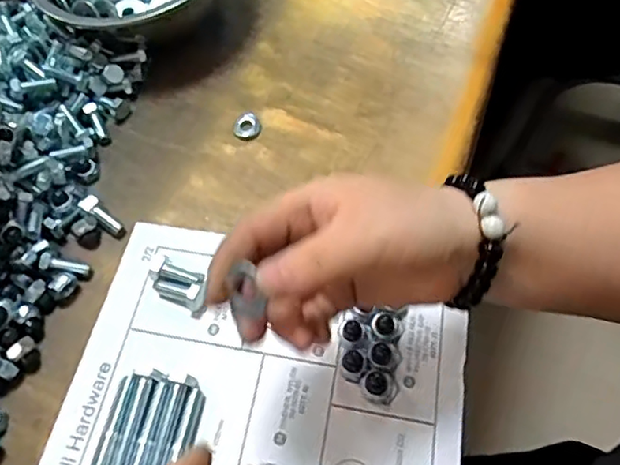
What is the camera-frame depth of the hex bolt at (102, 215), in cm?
42.0
